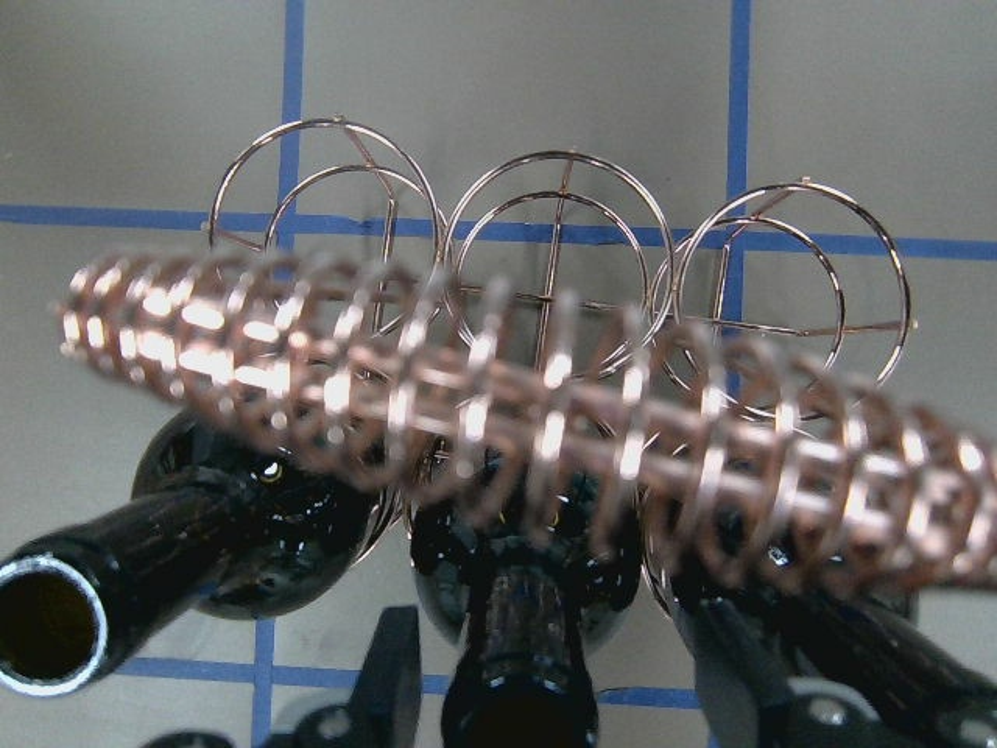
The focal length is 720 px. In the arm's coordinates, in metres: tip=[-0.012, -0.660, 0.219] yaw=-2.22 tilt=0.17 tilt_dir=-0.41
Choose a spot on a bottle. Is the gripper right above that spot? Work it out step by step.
Bottle: at (527, 606)
Going straight down, the gripper lands at: (556, 640)
Offset right in the picture ≈ -0.006 m
Offset up in the picture ≈ 0.010 m
Picture right, in the arm's axes = (cos(yaw), sin(yaw)) = (cos(-2.22), sin(-2.22)) = (-0.605, -0.797)
Picture up, in the arm's axes = (-sin(yaw), cos(yaw)) = (0.797, -0.605)
Move = offset right × picture right + offset up × picture up = -0.006 × (-0.605, -0.797) + 0.010 × (0.797, -0.605) = (0.012, -0.001) m
Target = tip + move = (-0.012, -0.660) + (0.012, -0.001) = (0.000, -0.661) m
Length of the move = √(0.012² + (-0.001)²) = 0.012 m
Lined up (within 0.02 m)? 0.012 < 0.02, so yes
